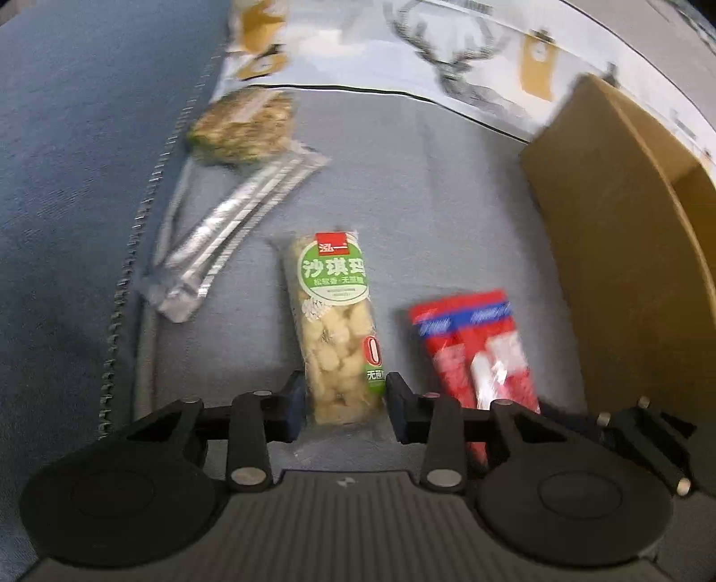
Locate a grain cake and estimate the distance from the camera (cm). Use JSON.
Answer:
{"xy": [244, 126], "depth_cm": 21.1}

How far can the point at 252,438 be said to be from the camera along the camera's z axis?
0.073 meters

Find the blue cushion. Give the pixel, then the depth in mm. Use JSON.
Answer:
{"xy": [90, 134], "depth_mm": 98}

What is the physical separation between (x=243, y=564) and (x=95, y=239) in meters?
0.142

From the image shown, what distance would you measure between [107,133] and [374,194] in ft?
0.598

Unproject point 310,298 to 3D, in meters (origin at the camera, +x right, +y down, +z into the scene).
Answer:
(-0.017, -0.001, 0.153)

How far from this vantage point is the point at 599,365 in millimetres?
196

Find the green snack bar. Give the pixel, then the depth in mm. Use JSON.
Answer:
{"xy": [338, 331], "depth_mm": 148}

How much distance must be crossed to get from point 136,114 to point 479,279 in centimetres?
24.4

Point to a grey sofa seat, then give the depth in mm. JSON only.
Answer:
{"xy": [448, 188], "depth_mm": 253}

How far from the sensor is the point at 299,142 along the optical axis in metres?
0.244

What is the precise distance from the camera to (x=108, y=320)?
13.0 centimetres

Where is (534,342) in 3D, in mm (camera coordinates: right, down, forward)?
(136, 31, 215)

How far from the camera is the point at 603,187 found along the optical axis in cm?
18.9

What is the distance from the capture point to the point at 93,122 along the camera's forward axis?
98mm

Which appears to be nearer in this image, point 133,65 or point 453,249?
point 133,65

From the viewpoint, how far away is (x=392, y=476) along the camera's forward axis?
62mm

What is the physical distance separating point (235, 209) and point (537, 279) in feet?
0.761

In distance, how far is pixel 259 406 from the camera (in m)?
0.091

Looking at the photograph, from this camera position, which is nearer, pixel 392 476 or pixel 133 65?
pixel 392 476

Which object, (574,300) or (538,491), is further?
(574,300)
